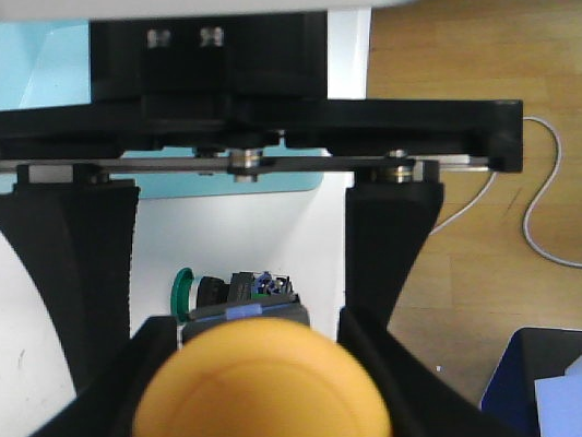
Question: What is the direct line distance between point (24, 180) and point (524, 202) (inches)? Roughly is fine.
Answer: 46 inches

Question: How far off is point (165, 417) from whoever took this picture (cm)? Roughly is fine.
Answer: 7 centimeters

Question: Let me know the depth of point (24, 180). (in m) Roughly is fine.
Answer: 0.14 meters

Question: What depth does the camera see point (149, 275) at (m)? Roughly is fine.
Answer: 0.40 meters

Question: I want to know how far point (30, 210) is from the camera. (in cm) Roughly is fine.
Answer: 13 centimeters

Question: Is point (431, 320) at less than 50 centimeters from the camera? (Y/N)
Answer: N

